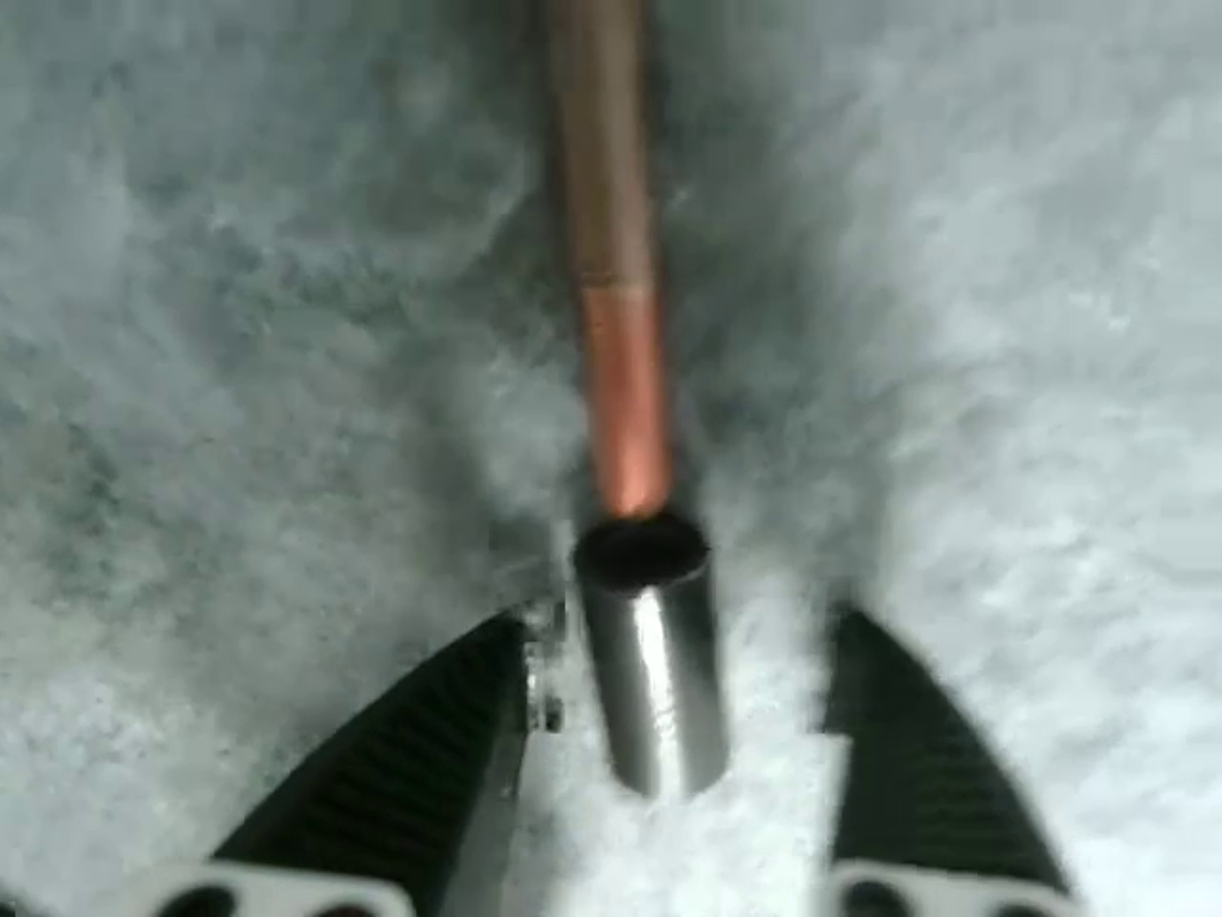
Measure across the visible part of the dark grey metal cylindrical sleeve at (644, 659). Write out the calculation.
True size ≈ 1.7 cm
Edges: (594, 668), (717, 648)
Size in the image = √((717 - 594)² + (668 - 648)²) = 125 px
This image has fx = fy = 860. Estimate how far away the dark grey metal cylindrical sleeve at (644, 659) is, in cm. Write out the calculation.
Distance = focal length · true size / size in the image = 860 · 1.7 / 125 = 11.7 cm
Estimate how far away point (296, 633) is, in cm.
12.5
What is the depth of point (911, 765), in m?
0.09
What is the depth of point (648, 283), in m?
0.10
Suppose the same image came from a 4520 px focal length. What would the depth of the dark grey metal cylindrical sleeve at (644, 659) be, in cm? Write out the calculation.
Distance = focal length · true size / size in the image = 4520 · 1.7 / 125 = 61.5 cm
